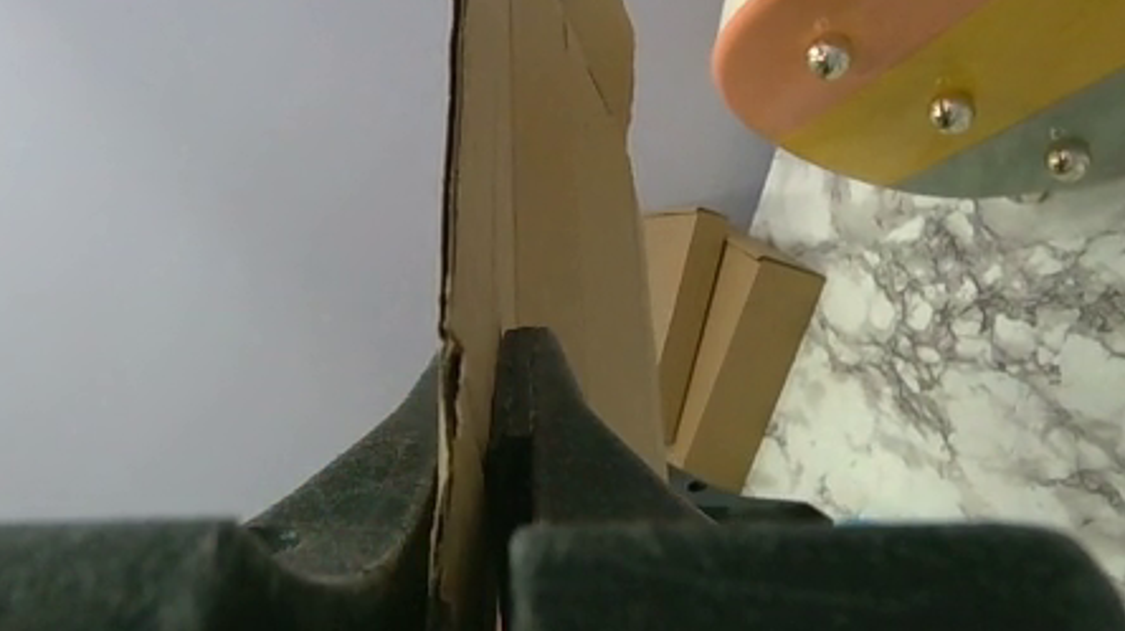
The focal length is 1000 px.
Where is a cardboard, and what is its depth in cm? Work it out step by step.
Location: (763, 297)
Edges: (697, 348), (784, 382)
Size in the image = √((784 - 697)² + (382 - 348)²) = 93 px
Physical size ≈ 7.7 cm
Depth = focal length × physical size / size in the image = 1000 × 7.7 / 93 = 82.8 cm
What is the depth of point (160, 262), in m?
0.873
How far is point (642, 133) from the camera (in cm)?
98.6
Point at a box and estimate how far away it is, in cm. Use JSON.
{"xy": [685, 242], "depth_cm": 86.7}
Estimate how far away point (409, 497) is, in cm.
8.1
